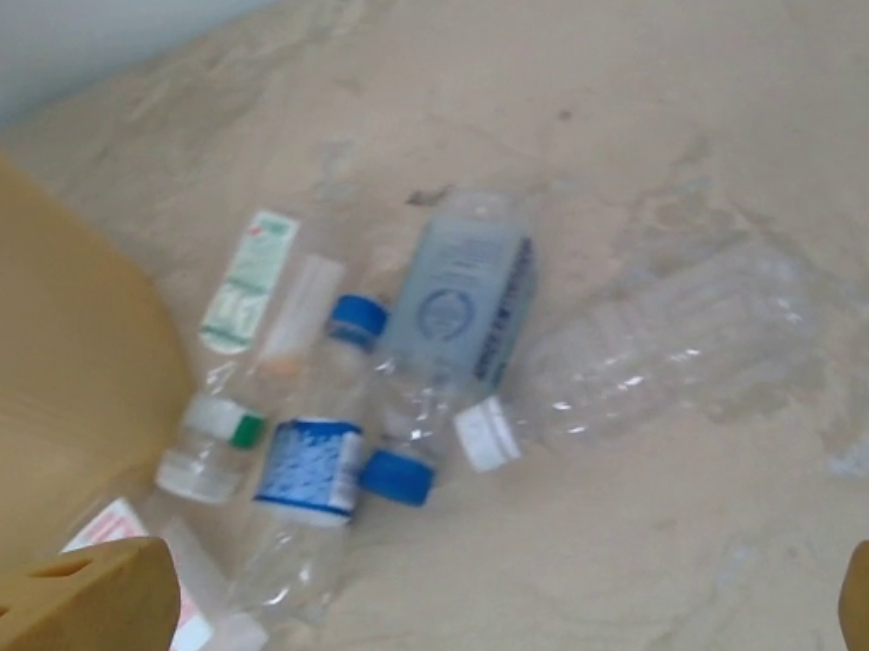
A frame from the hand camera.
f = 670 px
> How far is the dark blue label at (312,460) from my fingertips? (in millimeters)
223
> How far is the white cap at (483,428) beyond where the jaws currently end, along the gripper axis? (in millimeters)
179
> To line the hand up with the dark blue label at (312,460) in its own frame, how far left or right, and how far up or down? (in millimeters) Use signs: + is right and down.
-88, 114
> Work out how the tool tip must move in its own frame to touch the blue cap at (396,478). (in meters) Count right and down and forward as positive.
-0.052, 0.126, 0.175
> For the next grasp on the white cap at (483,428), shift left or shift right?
left
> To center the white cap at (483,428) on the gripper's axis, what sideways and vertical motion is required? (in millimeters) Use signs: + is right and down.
-12, 101
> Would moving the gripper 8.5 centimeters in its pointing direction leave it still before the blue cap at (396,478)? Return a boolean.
True
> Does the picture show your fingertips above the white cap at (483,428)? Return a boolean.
False
